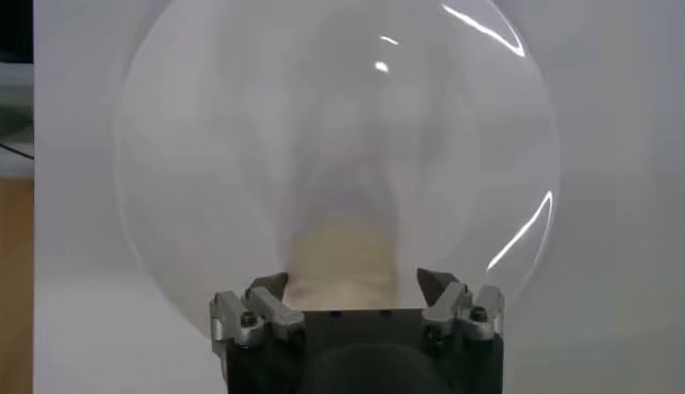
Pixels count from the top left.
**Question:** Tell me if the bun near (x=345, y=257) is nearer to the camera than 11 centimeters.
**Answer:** No.

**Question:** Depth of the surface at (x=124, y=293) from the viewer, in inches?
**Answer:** Roughly 9.7 inches.

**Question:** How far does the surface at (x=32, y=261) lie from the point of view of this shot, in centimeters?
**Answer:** Somewhere near 95.7 centimeters.

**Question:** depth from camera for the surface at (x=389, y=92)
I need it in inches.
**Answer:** It's roughly 10.8 inches from the lens.

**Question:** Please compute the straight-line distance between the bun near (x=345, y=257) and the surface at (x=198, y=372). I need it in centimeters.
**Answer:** Roughly 13.2 centimeters in a straight line.

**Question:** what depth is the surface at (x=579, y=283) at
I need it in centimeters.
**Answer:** Roughly 28.7 centimeters from the viewpoint.

